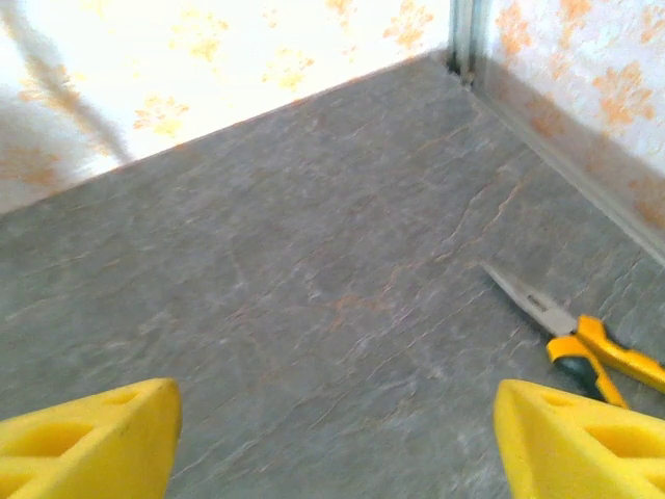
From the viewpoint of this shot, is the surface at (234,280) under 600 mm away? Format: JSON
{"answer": true}
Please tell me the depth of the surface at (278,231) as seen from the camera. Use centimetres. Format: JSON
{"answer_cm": 34.6}
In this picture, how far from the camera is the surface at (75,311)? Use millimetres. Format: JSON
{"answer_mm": 332}
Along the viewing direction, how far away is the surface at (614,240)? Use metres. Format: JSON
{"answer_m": 0.285}
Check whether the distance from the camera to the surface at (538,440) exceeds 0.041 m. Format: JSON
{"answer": true}
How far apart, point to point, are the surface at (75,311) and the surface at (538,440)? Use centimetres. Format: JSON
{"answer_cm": 36.1}
